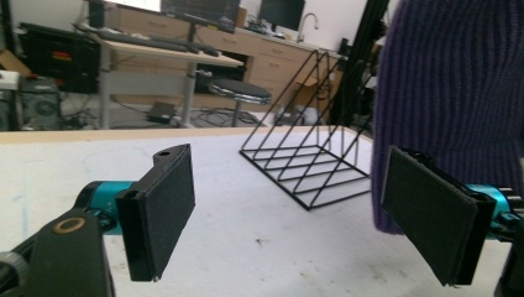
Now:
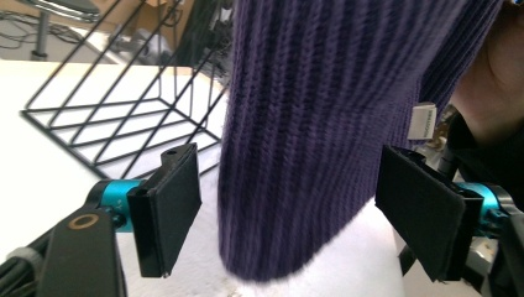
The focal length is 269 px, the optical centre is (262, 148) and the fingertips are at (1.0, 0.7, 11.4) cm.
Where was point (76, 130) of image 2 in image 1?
[266, 161]
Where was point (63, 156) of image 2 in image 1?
[261, 175]
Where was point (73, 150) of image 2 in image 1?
[266, 172]
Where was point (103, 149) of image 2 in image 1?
[281, 173]
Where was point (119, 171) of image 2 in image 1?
[292, 186]
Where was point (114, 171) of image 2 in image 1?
[289, 186]
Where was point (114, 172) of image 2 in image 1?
[289, 187]
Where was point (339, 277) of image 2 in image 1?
out of view
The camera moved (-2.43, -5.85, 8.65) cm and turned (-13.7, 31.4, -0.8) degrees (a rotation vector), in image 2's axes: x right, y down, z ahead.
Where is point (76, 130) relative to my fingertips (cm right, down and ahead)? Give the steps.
Match in image 1: (266, 161)
Lens distortion: small
With the camera's turn undone = (266, 161) rotated by (13.7, -31.4, 0.8) degrees = (101, 90)
Disparity in y = 90 - 130 = -40 px
Pixels from centre = 90 - 148 = -58 px
Depth = (focal length × move down - pixels from centre × move ahead) / disparity = (269 × (-5.85) - (-58) × 8.65) / (-40) = (-1573.65 - (-501.7)) / (-40) = -1071.95 / (-40) = 26.8 cm
Right of the camera ≈ -18.8 cm
Down from the camera ≈ -1.8 cm
Offset = (right, down, depth) - fingertips = (-18.8, -1.8, 26.8) - (1.0, 0.7, 11.4) = (-19.8, -2.5, 15.4) cm
Would the fingertips close on that exact spot? no
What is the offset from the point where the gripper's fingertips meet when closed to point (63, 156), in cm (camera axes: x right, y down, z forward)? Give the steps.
Match in image 1: (261, 175)
Lens distortion: small
With the camera's turn undone = (261, 175) rotated by (13.7, -31.4, 0.8) degrees = (95, 106)
Disparity in y = 106 - 156 = -50 px
Pixels from centre = 106 - 148 = -42 px
Depth = (focal length × move down - pixels from centre × move ahead) / disparity = (269 × (-5.85) - (-42) × 8.65) / (-50) = (-1573.65 - (-363.3)) / (-50) = -1210.35 / (-50) = 24.2 cm
Right of the camera ≈ -18.1 cm
Down from the camera ≈ 0.7 cm
Offset = (right, down, depth) - fingertips = (-18.1, 0.7, 24.2) - (1.0, 0.7, 11.4) = (-19.1, 0.0, 12.8) cm
Would the fingertips close on that exact spot? no
